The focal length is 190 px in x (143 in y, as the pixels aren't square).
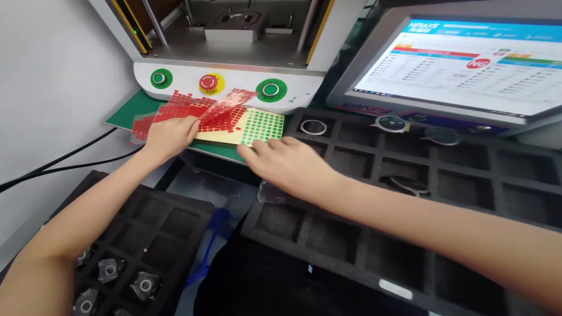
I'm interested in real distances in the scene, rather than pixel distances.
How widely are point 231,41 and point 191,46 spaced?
0.327ft

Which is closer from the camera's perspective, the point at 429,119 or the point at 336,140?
the point at 336,140

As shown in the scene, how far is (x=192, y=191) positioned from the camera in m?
0.953

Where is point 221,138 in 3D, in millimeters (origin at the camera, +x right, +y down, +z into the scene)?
(-110, -50, 347)

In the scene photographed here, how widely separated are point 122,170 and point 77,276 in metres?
0.287

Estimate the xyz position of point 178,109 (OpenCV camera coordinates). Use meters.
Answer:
(-0.216, -0.139, 0.360)

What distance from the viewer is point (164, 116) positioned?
0.351 metres

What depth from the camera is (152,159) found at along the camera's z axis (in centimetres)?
25.3

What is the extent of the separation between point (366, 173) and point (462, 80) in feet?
0.656

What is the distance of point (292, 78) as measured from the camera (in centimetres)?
36.8

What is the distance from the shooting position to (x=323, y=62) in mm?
336

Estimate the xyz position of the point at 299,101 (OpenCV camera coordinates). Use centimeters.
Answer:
(3.1, -14.3, 38.4)

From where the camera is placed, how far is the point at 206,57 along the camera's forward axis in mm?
365

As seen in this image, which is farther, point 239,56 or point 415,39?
point 239,56

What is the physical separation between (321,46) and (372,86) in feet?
0.400

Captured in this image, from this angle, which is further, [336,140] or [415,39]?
[336,140]

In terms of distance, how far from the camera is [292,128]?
0.376 m

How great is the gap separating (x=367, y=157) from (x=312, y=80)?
0.661ft

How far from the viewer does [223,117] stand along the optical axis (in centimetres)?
36.1

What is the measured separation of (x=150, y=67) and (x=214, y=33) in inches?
6.68

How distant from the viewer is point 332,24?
0.270 metres
